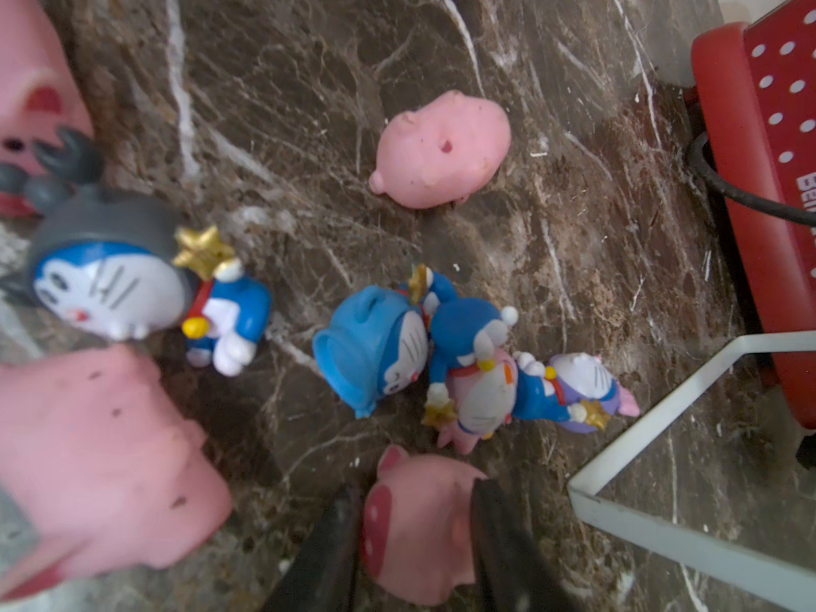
Which vertical edge of the frame is not the closest one to the pink pig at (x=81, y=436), left or right? right
With 12 o'clock as straight ahead, which is closer to the direction of the pink pig for a viewer at the camera looking where it looks: 9 o'clock or 3 o'clock? 9 o'clock
